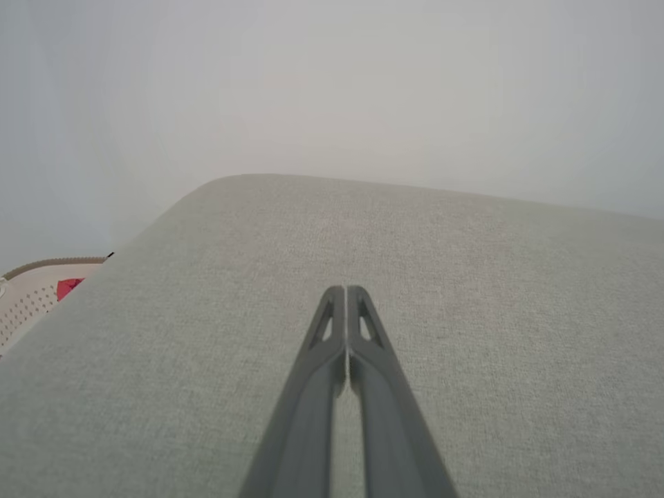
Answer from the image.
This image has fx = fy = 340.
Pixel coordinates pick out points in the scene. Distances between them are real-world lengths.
Q: Could you work out the distance between the point at x=541, y=253 and the point at x=503, y=103?
A: 37.3 cm
Q: Could you work out the distance between the point at x=458, y=327 and the point at x=567, y=291?
A: 11.1 cm
Q: Could you work out the distance between the point at x=41, y=243 and the point at x=317, y=211?
A: 66.2 cm
Q: I'd like to know which is nearer the camera: the point at x=317, y=211 or the point at x=552, y=259.
A: The point at x=552, y=259
Q: When you look at this photo, can you tell me which of the two, the point at x=567, y=291 or the point at x=541, y=253, is positioned farther away from the camera that took it?
A: The point at x=541, y=253
Q: Need to know the nearer one: the point at x=458, y=327 or the point at x=503, y=103.
A: The point at x=458, y=327
Q: Depth to the point at x=41, y=243, please.
A: 71.1 cm
